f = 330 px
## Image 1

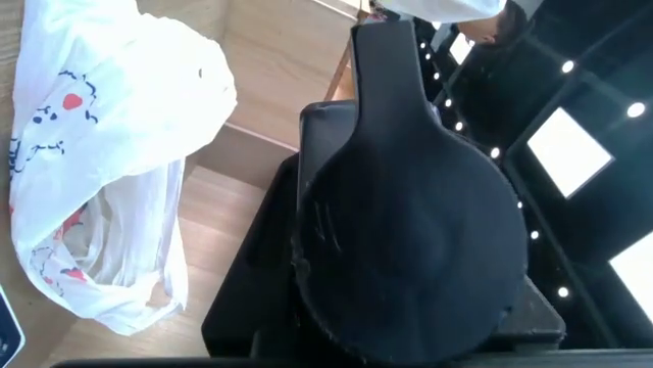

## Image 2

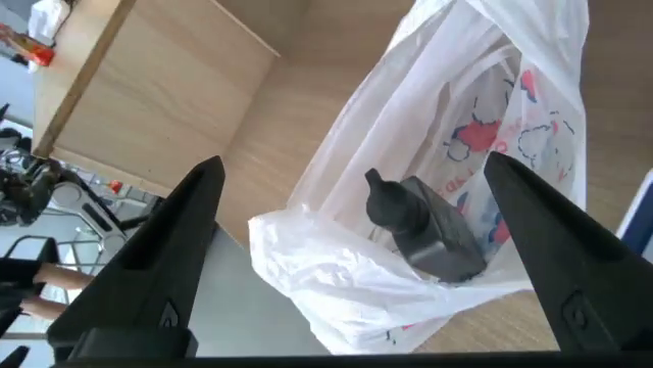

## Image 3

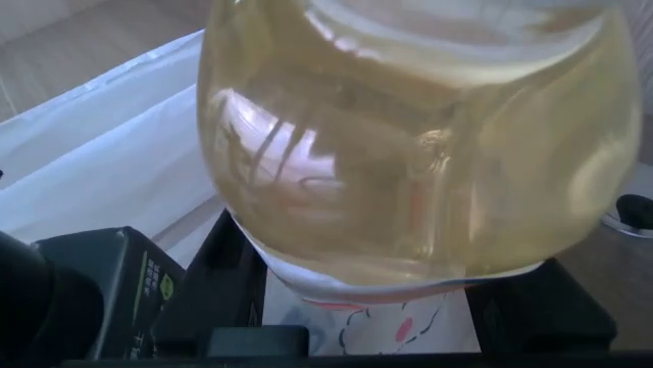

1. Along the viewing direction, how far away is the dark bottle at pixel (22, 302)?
About 7.0 centimeters
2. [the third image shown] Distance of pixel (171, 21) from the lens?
About 41.0 centimeters
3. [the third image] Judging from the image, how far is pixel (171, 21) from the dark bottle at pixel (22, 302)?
About 42.6 centimeters
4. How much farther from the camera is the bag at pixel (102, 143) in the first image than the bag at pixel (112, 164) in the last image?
8.8 centimeters
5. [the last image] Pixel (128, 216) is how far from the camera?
About 18.6 centimeters
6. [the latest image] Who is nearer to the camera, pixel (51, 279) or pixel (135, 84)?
Pixel (51, 279)
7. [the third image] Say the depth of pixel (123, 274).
About 9.5 centimeters
